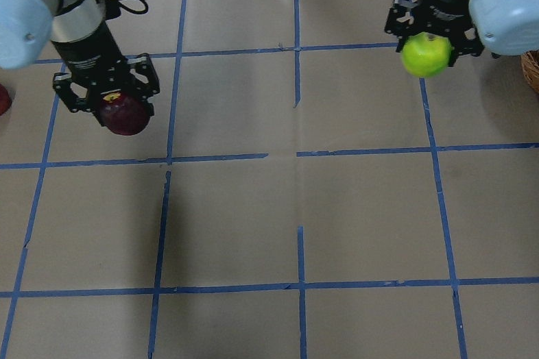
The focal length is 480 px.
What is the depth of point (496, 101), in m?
0.905
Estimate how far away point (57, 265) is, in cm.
82.4
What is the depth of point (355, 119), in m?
0.907
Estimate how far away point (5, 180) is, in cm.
90.0
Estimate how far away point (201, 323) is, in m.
0.772
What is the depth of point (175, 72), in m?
0.981
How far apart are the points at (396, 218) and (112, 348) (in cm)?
51.2
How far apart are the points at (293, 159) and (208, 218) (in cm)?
18.5
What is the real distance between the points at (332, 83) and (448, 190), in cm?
29.9
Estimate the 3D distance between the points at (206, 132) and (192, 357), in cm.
39.8
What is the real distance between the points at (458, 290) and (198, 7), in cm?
76.9
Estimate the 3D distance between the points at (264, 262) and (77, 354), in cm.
32.7
